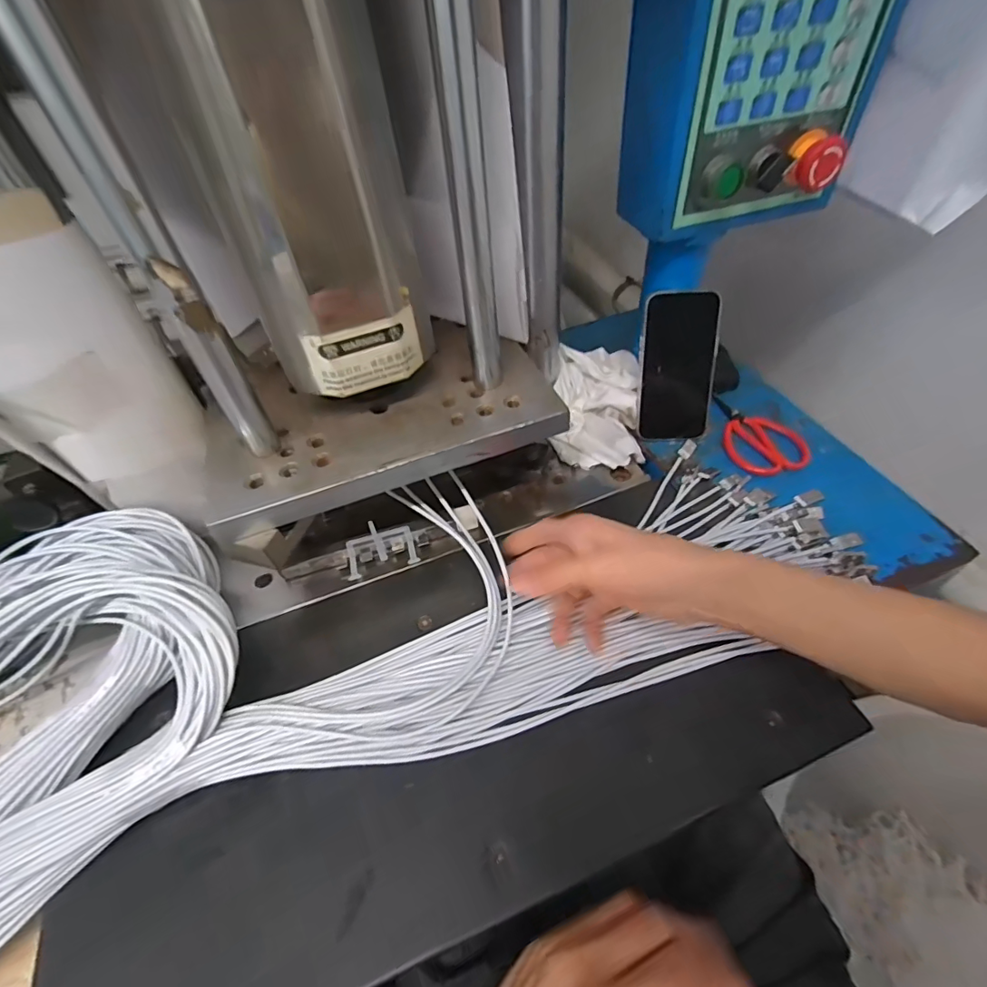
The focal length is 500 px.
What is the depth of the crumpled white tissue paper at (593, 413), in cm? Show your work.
Edges: (598, 348), (597, 466)
Physical span ≈ 12.9 cm
Span in pixels = √((598 − 597)² + (466 − 348)²) = 118 px
Distance = focal length × physical span / span in pixels = 500 × 12.9 / 118 = 54.7 cm
